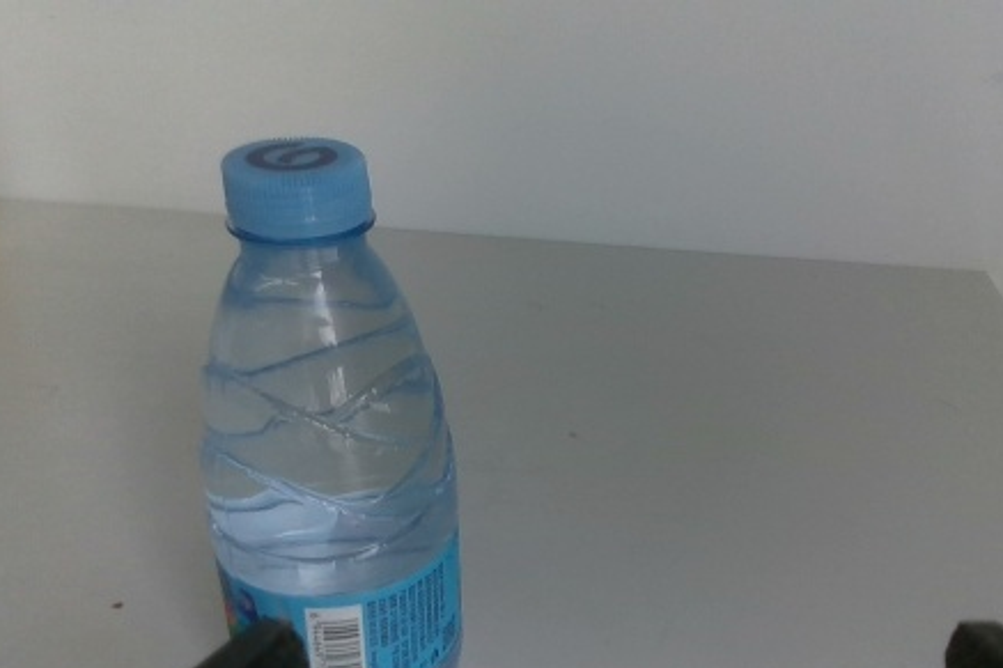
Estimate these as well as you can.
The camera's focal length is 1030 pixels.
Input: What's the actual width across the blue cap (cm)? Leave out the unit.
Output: 2.9
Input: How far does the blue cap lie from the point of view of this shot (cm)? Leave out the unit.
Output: 21.4
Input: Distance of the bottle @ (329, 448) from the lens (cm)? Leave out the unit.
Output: 24.2
